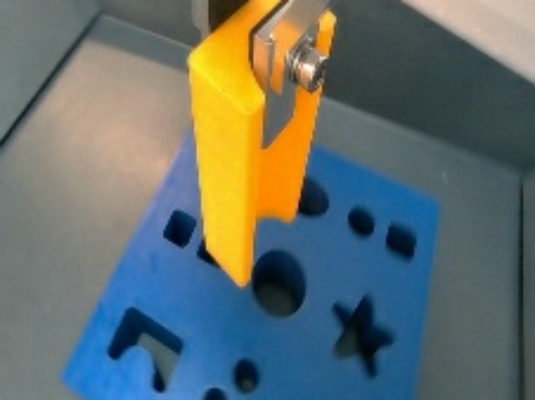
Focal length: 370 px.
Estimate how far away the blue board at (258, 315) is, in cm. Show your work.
Real size ≈ 23.9 cm
Edge pixels: (104, 295), (421, 336)
Size in the image = √((421 − 104)² + (336 − 295)²) = 320 px
Distance = focal length × real size ÷ size in the image = 370 × 23.9 ÷ 320 = 27.6 cm
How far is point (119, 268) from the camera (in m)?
0.297
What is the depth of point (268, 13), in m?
0.136
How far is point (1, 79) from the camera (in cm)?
42.5
